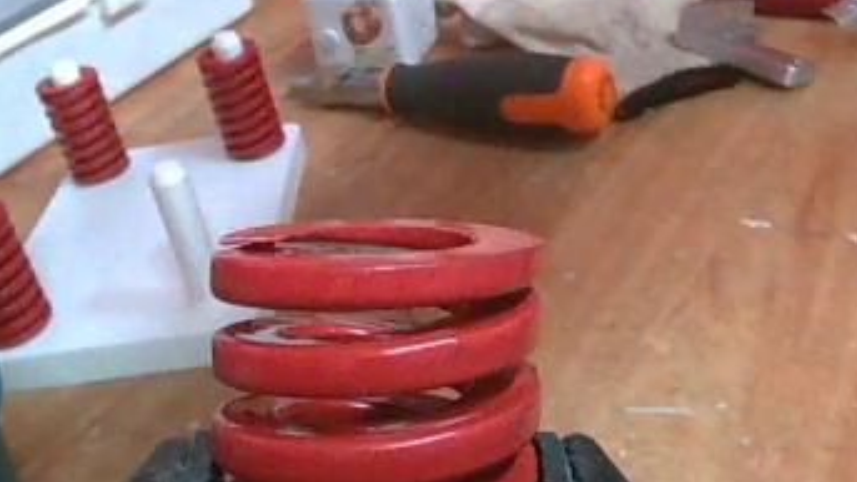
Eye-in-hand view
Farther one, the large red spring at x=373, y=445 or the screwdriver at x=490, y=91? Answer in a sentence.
It's the screwdriver.
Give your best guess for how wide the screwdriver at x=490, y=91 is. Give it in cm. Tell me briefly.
Probably around 3.3cm.
